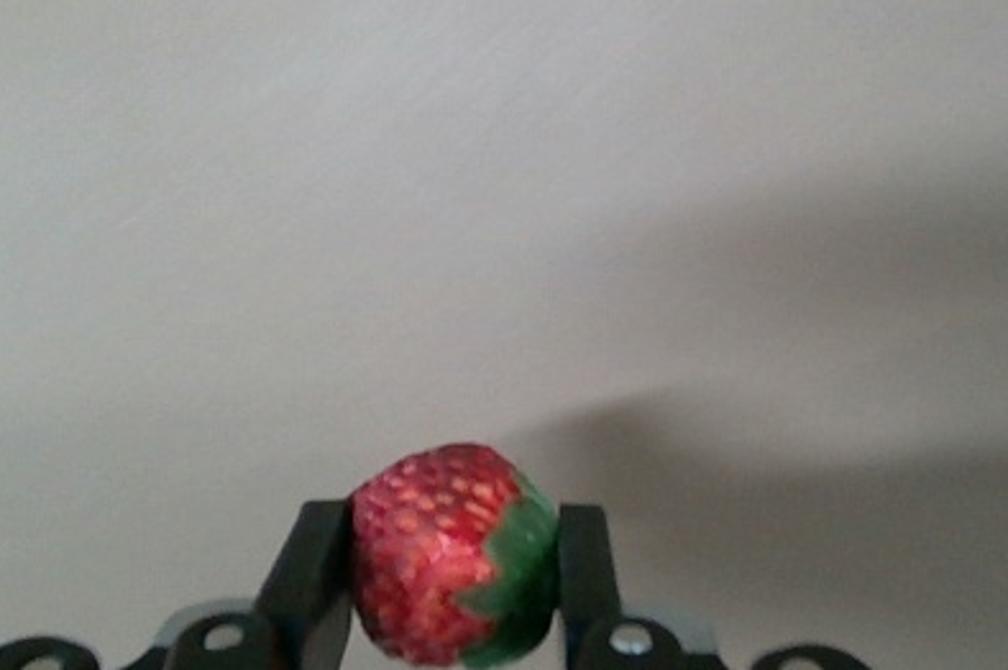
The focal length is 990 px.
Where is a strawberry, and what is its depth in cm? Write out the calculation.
Location: (451, 525)
Endpoints: (454, 446), (454, 663)
Span in the image = 663 - 446 = 217 px
Real span: about 3.1 cm
Distance from the camera = focal length * real span / span in the image = 990 * 3.1 / 217 = 14.1 cm
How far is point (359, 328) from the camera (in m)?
0.220
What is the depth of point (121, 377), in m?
0.235
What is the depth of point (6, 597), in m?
0.248
